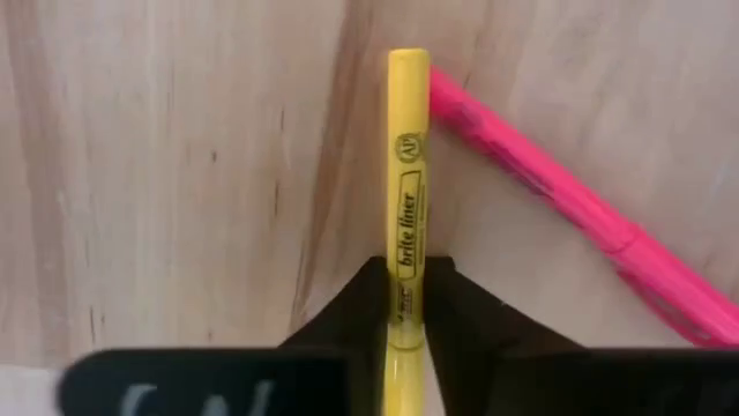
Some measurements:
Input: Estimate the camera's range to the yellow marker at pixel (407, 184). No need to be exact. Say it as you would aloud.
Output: eighty-five millimetres
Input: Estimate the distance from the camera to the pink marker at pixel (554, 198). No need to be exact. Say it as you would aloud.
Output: ninety-six millimetres
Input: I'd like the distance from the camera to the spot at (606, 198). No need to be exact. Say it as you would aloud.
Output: one hundred six millimetres
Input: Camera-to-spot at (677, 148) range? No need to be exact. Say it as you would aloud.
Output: one hundred three millimetres
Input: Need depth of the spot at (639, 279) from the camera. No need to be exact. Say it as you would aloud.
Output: one hundred four millimetres
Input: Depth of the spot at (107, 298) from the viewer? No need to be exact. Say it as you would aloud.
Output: one hundred seven millimetres
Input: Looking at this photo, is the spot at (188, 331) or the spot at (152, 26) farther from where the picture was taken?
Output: the spot at (188, 331)
